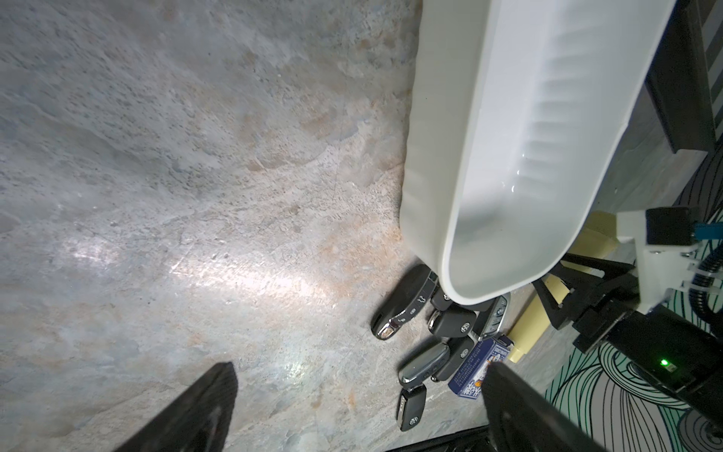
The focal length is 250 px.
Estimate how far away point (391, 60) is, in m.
0.157
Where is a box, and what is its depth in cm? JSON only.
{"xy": [490, 350], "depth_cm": 34.7}
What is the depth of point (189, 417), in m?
0.070
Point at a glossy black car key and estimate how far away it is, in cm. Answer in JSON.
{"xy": [460, 344], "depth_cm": 30.7}
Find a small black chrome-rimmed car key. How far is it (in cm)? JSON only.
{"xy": [412, 292], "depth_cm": 22.5}
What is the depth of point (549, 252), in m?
0.239
